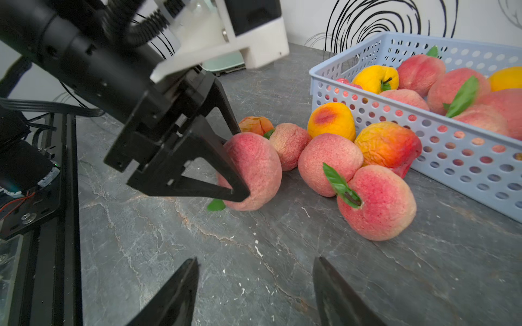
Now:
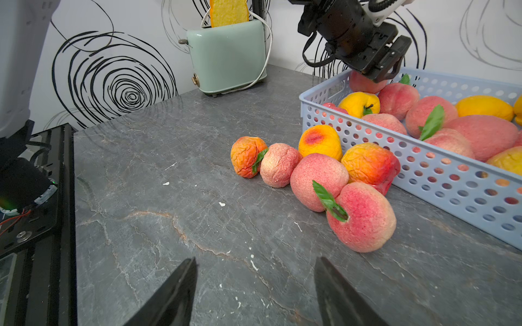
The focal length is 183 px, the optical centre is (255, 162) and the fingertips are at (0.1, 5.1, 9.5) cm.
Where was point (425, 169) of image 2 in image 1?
[450, 151]
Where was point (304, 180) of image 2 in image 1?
[313, 163]
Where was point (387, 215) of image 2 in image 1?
[407, 201]
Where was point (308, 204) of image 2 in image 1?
[317, 189]
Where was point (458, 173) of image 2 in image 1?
[491, 155]
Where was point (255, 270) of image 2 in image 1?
[260, 256]
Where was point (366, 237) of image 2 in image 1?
[382, 225]
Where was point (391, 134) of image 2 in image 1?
[413, 111]
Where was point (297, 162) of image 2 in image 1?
[305, 144]
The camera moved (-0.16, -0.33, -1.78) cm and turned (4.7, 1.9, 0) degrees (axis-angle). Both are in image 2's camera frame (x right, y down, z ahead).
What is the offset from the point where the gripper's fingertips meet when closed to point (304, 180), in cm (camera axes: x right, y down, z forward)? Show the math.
Match in image 1: (313, 163)
Lens distortion: small
Without the rotation = (313, 163) rotated by (-4.7, -1.9, 0) degrees = (307, 178)
Disparity in x = 307 − 304 = 3 px, too small to triangulate
Estimated depth ≈ 22.7 cm
Right of the camera = (x − centre x) × depth ÷ focal length = (304 − 255) × 22.7 ÷ 183 = 6.1 cm
Down from the camera = (y − centre y) × depth ÷ focal length = (180 − 162) × 22.7 ÷ 183 = 2.2 cm
Offset = (right, down, depth) − fingertips = (6.1, 2.2, 22.7) − (0.1, 5.1, 9.5) = (6.0, -2.9, 13.2) cm
Is that point where the fingertips would close? no
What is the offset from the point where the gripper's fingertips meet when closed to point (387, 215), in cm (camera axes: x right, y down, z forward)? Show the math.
Match in image 1: (407, 201)
Lens distortion: small
Without the rotation = (407, 201) rotated by (-4.7, -1.9, 0) degrees = (400, 216)
Disparity in x = 400 − 387 = 13 px
Pixels from centre = 400 − 255 = 145 px
Depth = (focal length × move right − pixels from centre × move ahead) ÷ disparity = (183 × (-0.16) − 145 × (-1.78)) ÷ 13 = (-29.28 − (-258.1)) ÷ 13 = 228.82 ÷ 13 = 17.6 cm
Right of the camera ≈ 12.8 cm
Down from the camera ≈ 4.8 cm
Offset = (right, down, depth) − fingertips = (12.8, 4.8, 17.6) − (0.1, 5.1, 9.5) = (12.7, -0.3, 8.1) cm
Is that point where the fingertips would close? no
